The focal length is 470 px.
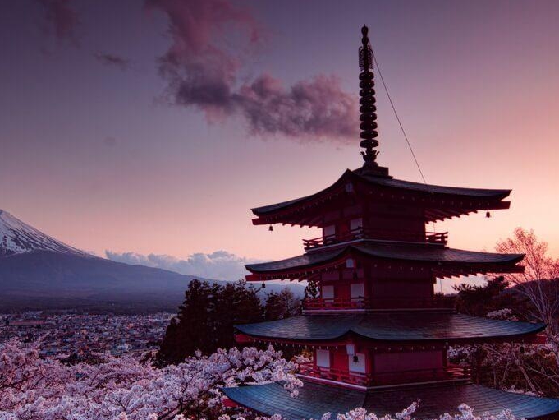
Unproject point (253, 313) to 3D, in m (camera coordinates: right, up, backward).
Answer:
(-1.92, -7.65, -33.82)

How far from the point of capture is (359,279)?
49.0 ft

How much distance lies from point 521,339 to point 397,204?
217 inches

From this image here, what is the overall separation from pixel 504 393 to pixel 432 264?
4.48 meters

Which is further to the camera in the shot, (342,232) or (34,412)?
(342,232)

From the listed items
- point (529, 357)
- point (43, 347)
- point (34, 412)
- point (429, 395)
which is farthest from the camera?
point (43, 347)

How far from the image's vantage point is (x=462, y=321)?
1469 centimetres

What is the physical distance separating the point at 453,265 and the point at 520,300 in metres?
23.3

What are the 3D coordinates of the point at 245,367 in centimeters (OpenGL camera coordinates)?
(-123, -583, -1693)

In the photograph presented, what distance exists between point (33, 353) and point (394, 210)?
47.3 feet

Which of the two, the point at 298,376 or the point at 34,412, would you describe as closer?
the point at 34,412

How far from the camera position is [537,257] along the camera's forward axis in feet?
82.9

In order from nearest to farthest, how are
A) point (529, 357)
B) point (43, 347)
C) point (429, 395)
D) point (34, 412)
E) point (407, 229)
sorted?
point (34, 412), point (429, 395), point (407, 229), point (529, 357), point (43, 347)

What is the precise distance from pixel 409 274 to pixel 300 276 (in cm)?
375

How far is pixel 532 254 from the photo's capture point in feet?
83.4

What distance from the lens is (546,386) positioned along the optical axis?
2675 cm

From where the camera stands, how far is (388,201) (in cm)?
1543

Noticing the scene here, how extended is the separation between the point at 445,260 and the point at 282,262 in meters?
5.78

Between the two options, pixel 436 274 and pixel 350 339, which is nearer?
pixel 350 339

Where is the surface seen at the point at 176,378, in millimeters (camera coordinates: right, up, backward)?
(-2834, -4684, -12714)

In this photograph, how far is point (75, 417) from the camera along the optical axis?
29.7ft

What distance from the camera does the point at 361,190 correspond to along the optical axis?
14.6 metres

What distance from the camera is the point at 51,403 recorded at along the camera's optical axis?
45.8 feet
